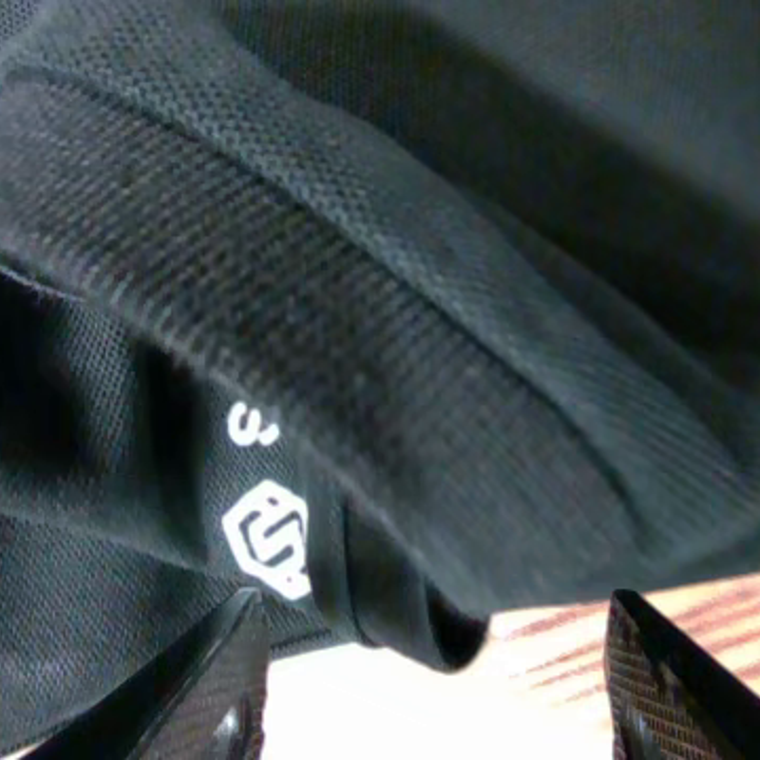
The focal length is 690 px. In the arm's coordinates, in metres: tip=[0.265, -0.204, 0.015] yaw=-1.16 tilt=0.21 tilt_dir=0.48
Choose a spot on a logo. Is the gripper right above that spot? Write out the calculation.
Logo: at (264, 524)
Where the gripper would land: (435, 623)
Offset right in the picture ≈ -0.026 m
Offset up in the picture ≈ 0.009 m
Picture right, in the arm's axes = (cos(yaw), sin(yaw)) = (cos(-1.16), sin(-1.16)) = (0.399, -0.917)
Picture up, in the arm's axes = (-sin(yaw), cos(yaw)) = (0.917, 0.399)
Move = offset right × picture right + offset up × picture up = -0.026 × (0.399, -0.917) + 0.009 × (0.917, 0.399) = (-0.002, 0.027) m
Goal = tip + move = (0.265, -0.204) + (-0.002, 0.027) = (0.263, -0.177) m
Distance to move = √((-0.002)² + 0.027²) = 0.027 m
Lined up (within 0.02 m)? 0.027 ≥ 0.02, so no
